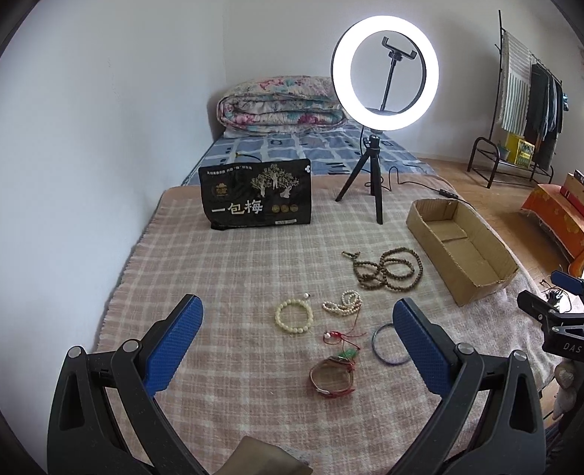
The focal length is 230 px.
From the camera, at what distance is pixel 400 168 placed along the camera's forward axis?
2.631ft

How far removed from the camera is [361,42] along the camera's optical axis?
279 millimetres

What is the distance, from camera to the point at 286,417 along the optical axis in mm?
223

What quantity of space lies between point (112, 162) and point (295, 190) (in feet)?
1.367

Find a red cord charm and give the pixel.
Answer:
[341,337]

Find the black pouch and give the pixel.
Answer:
[256, 195]

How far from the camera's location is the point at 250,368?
27.6 centimetres

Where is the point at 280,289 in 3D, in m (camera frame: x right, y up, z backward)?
(-0.019, -0.087, -0.381)

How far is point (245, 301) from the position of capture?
360 millimetres

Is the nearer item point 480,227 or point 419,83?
point 480,227

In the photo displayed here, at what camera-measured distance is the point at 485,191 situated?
133.5 centimetres

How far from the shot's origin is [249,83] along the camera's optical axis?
1003 millimetres

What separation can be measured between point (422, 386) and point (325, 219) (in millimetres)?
401

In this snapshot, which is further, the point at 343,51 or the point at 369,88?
the point at 369,88

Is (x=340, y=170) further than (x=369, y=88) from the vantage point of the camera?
No

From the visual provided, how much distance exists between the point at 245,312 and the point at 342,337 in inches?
6.03

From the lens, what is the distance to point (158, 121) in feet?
1.808

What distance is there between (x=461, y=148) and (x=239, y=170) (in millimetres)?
2311

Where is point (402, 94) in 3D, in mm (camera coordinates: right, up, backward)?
(892, 1147, -1438)

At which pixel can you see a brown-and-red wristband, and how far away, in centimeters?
[332,378], 26.3 centimeters
